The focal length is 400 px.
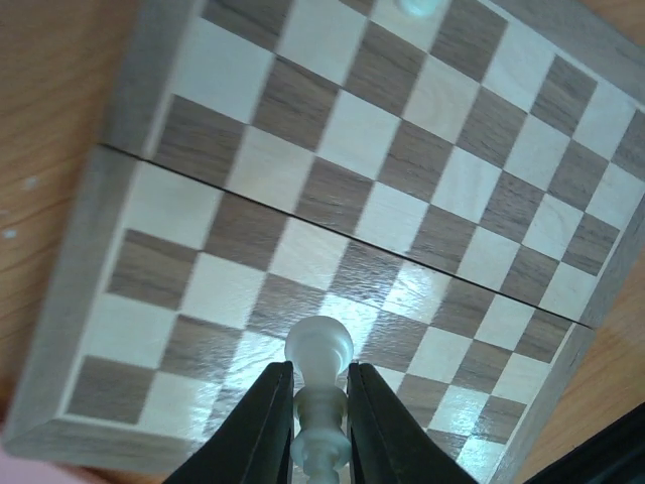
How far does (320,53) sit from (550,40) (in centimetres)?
11.4

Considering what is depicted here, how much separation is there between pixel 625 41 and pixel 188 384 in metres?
0.273

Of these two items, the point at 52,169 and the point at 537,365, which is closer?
the point at 52,169

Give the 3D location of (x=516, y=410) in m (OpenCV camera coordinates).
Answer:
(0.123, 0.104, 0.243)

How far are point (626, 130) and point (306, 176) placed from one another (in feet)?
0.583

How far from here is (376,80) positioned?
0.170 meters

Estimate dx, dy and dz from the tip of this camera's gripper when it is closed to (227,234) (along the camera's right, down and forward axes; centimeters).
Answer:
(-4.0, -3.8, 7.5)

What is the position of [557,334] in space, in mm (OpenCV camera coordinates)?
(143, 54, 234)

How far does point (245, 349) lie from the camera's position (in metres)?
0.186

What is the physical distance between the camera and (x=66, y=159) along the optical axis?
17.0cm

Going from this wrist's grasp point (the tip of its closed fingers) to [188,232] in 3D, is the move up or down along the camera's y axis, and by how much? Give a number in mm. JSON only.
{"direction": "up", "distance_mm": 39}

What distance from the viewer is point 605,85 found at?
19.9 centimetres

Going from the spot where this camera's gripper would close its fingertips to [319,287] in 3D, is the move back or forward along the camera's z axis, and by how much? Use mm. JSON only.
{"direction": "forward", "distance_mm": 92}

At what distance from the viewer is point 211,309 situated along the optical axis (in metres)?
0.177

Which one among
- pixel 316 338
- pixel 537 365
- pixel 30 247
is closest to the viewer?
pixel 316 338

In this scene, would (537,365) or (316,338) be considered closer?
(316,338)

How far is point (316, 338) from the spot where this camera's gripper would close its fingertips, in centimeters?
2.6

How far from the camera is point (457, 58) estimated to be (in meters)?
0.176

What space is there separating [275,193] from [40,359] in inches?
4.78

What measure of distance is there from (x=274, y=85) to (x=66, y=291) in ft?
0.393

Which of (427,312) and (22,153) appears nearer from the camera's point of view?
(22,153)

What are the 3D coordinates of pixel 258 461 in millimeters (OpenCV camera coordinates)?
(-9, 31, 55)

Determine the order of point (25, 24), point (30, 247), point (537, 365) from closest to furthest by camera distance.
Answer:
point (25, 24), point (30, 247), point (537, 365)

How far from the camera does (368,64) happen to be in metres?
0.167

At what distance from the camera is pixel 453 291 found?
0.207m

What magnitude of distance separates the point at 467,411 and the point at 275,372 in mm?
191

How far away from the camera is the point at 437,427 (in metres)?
0.230
